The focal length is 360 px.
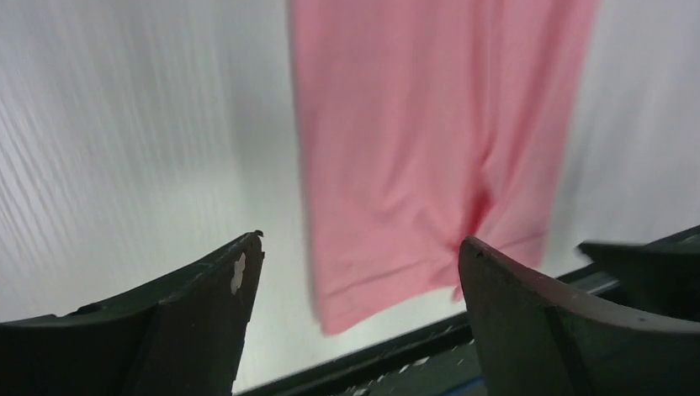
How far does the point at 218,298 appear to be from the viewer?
0.106 meters

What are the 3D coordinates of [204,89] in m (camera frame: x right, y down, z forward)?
(-0.069, -0.051, 0.172)

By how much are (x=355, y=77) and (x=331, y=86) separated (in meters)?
0.015

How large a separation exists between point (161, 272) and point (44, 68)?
0.109 m

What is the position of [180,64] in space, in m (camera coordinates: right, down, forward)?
(-0.077, -0.060, 0.164)

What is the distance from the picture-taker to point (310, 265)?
9.32 inches

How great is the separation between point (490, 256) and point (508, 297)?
19mm

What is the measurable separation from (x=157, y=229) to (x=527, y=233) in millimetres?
283

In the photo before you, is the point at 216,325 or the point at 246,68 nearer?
the point at 216,325

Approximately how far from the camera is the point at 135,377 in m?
0.069

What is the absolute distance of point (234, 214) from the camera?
8.01 inches

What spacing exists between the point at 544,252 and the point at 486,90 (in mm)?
184

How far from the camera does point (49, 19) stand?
0.466 feet

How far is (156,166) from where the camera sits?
0.583 feet

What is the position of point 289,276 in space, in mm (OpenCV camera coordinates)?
(-39, 50, 234)

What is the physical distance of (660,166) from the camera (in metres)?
0.356

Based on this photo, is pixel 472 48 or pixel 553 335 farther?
pixel 472 48

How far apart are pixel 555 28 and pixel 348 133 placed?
0.161 m

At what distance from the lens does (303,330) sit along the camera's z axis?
0.257 m

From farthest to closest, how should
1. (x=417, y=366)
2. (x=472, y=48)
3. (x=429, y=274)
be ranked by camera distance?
(x=417, y=366)
(x=429, y=274)
(x=472, y=48)

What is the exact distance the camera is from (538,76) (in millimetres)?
250

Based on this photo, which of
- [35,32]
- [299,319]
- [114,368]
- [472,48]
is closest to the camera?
[114,368]

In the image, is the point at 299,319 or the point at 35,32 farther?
the point at 299,319
